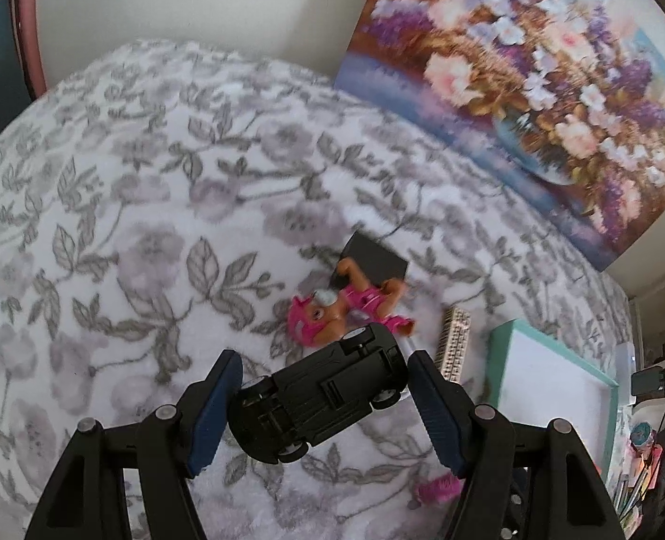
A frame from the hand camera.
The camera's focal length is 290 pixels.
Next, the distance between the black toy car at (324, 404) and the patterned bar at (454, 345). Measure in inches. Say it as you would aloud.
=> Six inches
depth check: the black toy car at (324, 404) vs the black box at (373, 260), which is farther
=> The black box
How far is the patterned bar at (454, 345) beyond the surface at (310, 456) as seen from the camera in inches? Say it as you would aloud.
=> Two inches
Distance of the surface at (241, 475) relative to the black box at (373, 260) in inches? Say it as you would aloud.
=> Seven inches
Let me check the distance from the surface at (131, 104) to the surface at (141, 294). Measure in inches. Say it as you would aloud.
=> Eleven inches
